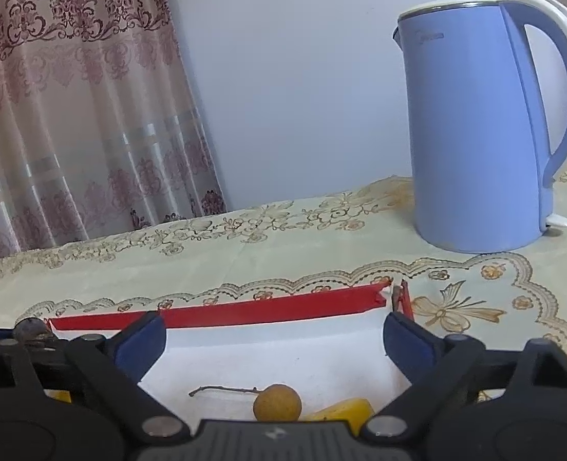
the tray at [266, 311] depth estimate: 0.274 meters
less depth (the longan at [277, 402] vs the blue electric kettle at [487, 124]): The longan
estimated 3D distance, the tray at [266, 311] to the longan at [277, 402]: 0.088 meters
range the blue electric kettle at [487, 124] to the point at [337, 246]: 0.201 meters
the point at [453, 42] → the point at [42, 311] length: 0.546 meters
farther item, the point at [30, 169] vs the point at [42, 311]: The point at [30, 169]
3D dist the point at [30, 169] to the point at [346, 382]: 1.062 meters
